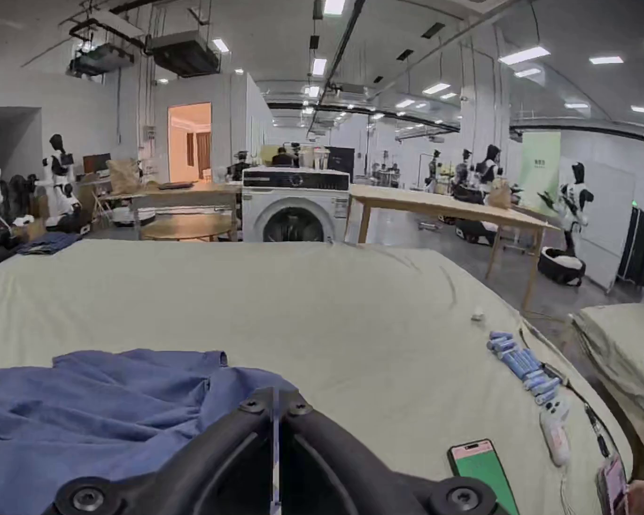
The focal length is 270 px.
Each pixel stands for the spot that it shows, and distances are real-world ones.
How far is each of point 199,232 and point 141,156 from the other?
16.115 feet

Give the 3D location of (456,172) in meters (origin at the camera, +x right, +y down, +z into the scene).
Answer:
(2.743, -1.701, 4.868)

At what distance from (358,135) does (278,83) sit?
9.730 ft

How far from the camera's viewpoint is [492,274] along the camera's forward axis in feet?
8.317

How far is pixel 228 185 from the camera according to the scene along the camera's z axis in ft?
5.237

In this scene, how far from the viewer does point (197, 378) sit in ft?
1.051

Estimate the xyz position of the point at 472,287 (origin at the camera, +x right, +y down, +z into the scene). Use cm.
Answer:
(49.8, 9.0, 79.8)

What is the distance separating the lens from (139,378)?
1.001 feet

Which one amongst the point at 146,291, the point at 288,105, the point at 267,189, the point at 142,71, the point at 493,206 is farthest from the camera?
the point at 288,105

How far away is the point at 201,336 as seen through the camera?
1.476 feet

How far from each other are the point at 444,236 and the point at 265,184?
351.2cm

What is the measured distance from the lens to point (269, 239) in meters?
1.489

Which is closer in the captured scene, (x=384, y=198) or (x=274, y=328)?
(x=274, y=328)

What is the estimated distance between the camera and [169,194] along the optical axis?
1.380 m

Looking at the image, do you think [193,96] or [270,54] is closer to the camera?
[193,96]

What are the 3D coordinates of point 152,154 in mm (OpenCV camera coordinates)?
(-3860, -2523, 5133)

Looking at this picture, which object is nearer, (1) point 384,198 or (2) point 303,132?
(1) point 384,198

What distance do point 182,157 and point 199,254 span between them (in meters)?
6.285

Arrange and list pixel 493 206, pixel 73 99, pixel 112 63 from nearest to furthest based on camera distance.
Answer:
pixel 493 206 → pixel 73 99 → pixel 112 63

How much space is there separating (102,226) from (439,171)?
693.0cm

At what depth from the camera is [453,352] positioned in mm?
485

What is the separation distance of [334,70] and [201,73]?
3425 millimetres

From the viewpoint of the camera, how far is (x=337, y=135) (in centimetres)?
743.2
